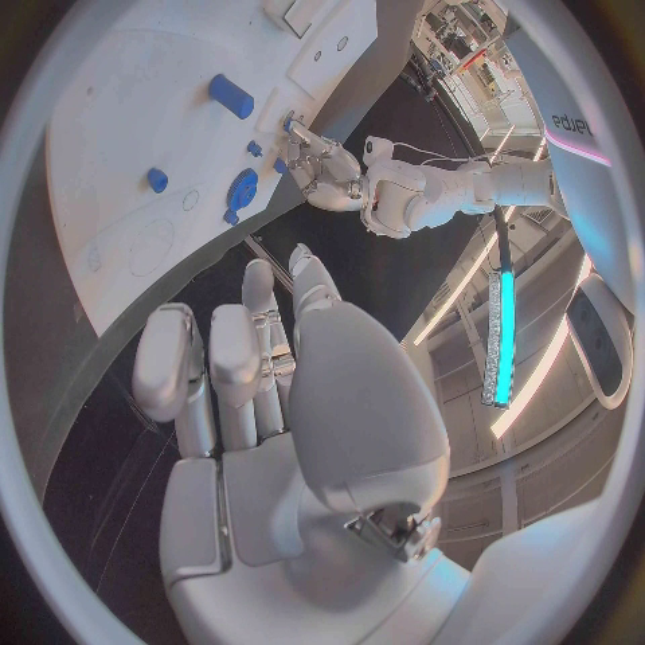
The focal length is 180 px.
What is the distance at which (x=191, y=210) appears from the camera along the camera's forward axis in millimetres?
183

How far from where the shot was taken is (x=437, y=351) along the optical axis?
119.84 inches

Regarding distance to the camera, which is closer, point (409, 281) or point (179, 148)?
point (179, 148)

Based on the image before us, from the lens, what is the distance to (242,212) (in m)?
0.338

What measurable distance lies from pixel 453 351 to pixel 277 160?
3609 mm

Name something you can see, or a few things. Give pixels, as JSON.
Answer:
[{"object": "blue cylinder", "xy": [229, 96]}, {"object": "small blue peg", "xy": [157, 179]}, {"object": "task board", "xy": [121, 122]}, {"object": "dark worktop", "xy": [96, 444]}]

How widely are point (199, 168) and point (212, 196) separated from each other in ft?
0.208

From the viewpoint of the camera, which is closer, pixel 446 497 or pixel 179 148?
pixel 179 148

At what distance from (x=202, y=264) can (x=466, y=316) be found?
321.8 cm

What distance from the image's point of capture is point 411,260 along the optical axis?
4.029 ft

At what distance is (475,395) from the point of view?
7.522 ft

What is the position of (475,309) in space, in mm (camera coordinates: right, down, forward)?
(2972, -184, 2625)

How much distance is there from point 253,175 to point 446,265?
153.1cm

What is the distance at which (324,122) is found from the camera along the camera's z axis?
0.330 metres

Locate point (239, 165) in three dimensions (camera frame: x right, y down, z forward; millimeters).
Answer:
(-111, -182, 214)

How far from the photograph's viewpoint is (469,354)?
240.6 cm

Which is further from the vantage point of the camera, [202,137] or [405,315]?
[405,315]

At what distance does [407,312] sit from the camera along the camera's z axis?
1.387 metres
